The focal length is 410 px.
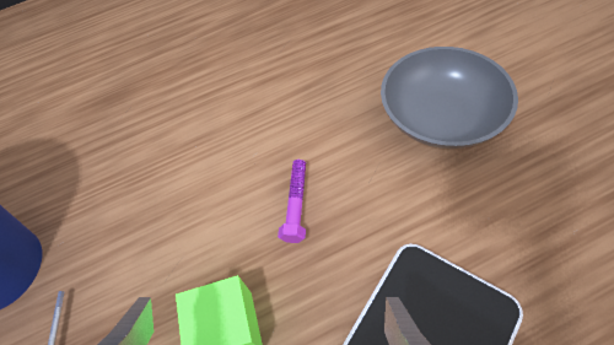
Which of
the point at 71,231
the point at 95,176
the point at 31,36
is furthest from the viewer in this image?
the point at 31,36

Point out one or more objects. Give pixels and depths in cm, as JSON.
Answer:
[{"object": "screwdriver", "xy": [52, 341], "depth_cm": 24.3}, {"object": "bolt", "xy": [295, 205], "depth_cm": 27.4}, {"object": "bowl", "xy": [448, 97], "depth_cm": 32.0}, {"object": "cube", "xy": [217, 324], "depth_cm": 21.6}]

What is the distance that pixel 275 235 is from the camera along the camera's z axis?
0.912 ft

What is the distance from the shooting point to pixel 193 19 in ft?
1.328

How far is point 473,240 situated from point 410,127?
91mm

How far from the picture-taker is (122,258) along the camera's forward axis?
279 mm

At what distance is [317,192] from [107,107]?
20.4cm

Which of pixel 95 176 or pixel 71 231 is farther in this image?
pixel 95 176

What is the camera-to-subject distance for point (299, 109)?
13.08 inches

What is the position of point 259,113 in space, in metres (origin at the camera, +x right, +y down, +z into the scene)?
(-0.039, -0.048, 0.334)

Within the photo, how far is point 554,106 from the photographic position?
0.312m

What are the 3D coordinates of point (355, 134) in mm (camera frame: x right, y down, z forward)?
(37, -29, 315)

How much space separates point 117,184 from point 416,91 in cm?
24.2

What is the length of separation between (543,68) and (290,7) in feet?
0.742

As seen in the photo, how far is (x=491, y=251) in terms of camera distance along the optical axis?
26.0 centimetres

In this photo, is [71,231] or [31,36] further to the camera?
[31,36]

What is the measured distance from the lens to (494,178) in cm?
28.6

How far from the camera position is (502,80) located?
301 mm
